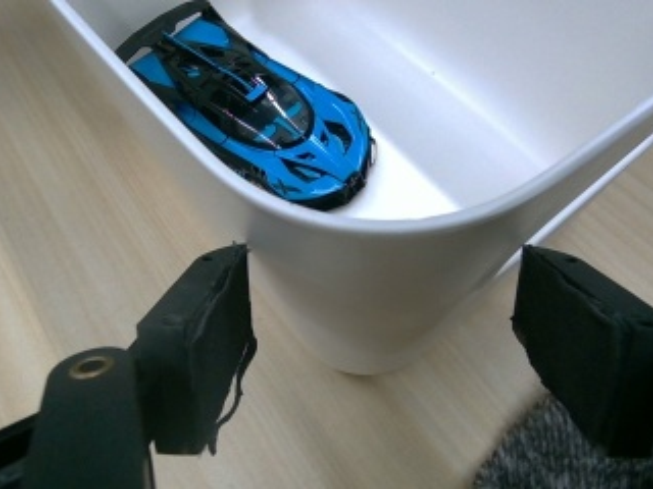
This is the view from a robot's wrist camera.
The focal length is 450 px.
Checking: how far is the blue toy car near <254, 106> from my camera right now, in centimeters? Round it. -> Roughly 23 centimeters.
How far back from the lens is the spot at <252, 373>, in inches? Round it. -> Roughly 8 inches.
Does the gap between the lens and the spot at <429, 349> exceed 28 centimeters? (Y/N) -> N.
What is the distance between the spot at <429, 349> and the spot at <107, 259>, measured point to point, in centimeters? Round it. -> Roughly 17 centimeters.
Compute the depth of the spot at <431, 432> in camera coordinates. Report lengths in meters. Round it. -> Roughly 0.18 meters.
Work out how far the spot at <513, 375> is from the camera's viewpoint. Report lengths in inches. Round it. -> Roughly 8 inches.
